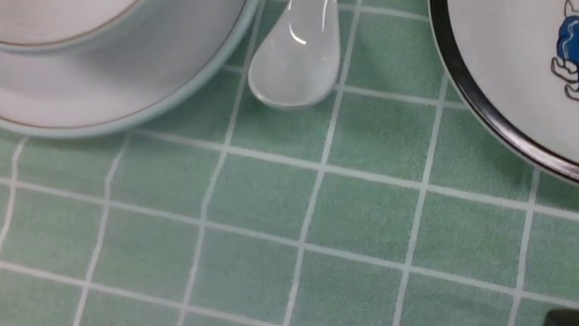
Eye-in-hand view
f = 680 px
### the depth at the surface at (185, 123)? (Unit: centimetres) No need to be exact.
Roughly 34 cm.

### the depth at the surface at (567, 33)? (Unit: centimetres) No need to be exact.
Roughly 31 cm.

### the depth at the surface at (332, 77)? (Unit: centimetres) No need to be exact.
Roughly 31 cm.

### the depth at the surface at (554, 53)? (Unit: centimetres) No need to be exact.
Roughly 31 cm.

